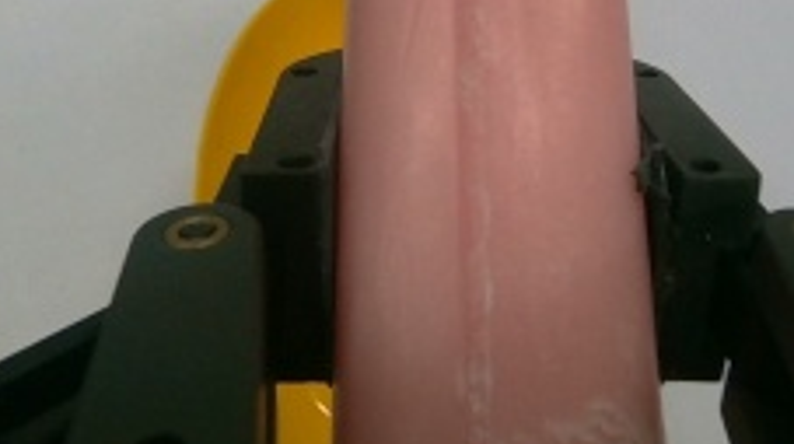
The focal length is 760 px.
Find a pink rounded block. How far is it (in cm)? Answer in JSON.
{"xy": [498, 403], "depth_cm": 7.4}
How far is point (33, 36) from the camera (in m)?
0.226
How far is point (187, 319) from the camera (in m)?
0.064
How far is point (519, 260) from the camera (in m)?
0.078
